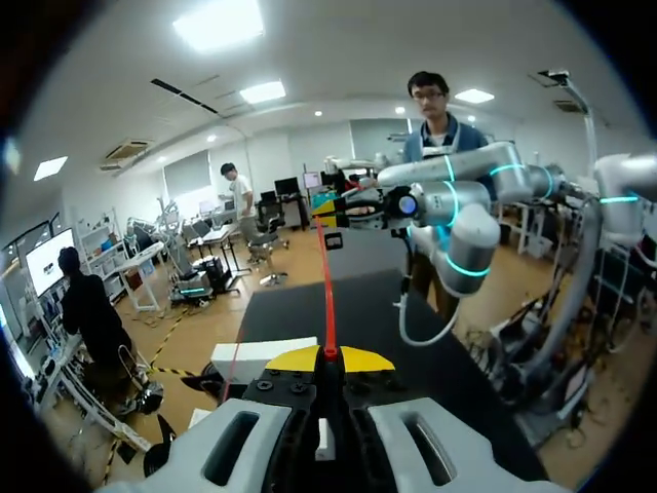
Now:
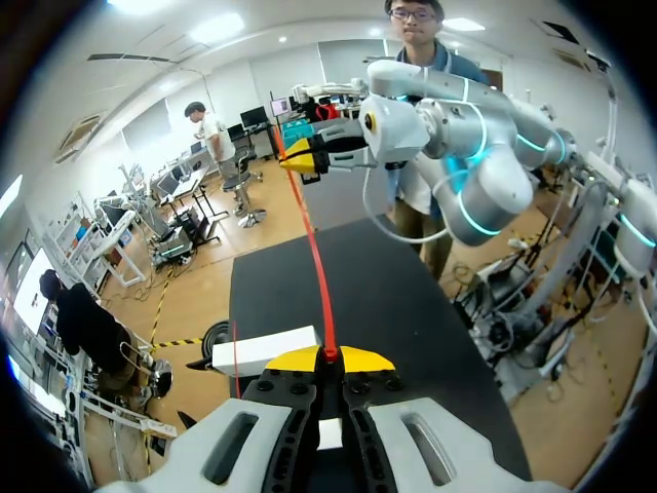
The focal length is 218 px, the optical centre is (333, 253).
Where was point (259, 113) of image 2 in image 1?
[291, 183]
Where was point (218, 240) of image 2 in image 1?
[237, 293]
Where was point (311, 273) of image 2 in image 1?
[322, 309]
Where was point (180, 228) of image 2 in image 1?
[203, 272]
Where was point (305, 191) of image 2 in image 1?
[327, 256]
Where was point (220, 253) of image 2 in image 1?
[237, 304]
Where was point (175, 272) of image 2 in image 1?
[190, 311]
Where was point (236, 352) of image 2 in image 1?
[237, 351]
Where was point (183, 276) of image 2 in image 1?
[197, 317]
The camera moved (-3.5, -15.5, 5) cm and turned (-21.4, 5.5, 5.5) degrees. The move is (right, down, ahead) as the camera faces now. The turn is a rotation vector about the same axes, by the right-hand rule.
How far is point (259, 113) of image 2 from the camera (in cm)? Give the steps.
Match in image 1: (291, 183)
Lens distortion: too large to triangulate
Depth by eye ~ 355.8 cm
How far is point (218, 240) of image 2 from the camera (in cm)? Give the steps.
Match in image 1: (237, 293)
Lens distortion: too large to triangulate
Depth by eye ~ 243.4 cm
